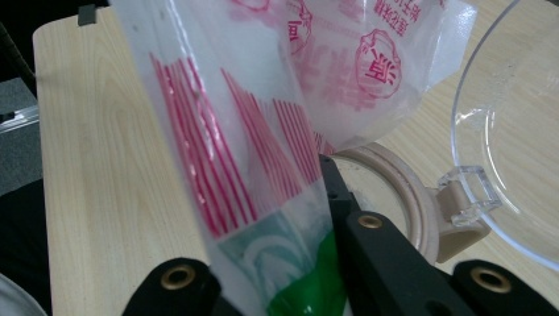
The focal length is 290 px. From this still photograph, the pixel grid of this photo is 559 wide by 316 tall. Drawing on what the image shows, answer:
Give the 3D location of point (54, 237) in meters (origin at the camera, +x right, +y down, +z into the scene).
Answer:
(-0.164, 0.059, 0.207)

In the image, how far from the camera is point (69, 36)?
346mm

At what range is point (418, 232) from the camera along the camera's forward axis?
11.0 centimetres

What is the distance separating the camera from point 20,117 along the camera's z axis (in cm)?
113.3

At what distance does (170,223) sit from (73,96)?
7.33 inches

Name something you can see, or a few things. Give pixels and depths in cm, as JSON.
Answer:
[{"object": "lid", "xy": [506, 132], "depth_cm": 24.6}]

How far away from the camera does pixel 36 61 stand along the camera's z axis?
32.2 centimetres

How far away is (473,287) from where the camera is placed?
5.3 centimetres

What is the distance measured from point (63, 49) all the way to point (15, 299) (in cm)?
26.7

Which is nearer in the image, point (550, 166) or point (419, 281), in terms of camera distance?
point (419, 281)

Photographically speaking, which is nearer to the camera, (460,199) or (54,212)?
(460,199)

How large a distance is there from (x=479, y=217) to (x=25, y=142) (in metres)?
1.413

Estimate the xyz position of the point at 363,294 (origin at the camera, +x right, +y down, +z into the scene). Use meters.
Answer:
(0.018, 0.030, 0.062)

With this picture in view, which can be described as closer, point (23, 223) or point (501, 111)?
point (501, 111)

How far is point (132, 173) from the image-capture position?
0.773ft

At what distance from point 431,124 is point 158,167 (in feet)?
0.784

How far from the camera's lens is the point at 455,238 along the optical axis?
0.114 meters

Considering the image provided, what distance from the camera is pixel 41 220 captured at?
30.4cm
